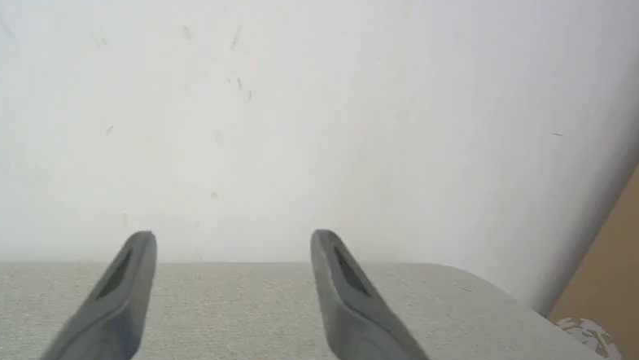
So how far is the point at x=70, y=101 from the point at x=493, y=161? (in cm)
It's about 73.2 cm.
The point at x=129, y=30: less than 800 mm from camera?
yes
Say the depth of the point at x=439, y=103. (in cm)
Maybe 70.6 cm.
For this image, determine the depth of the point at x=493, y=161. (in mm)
Maybe 823 mm.
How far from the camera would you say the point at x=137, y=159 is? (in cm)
Around 50.7 cm.
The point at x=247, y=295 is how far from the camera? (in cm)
38.2 cm, roughly.
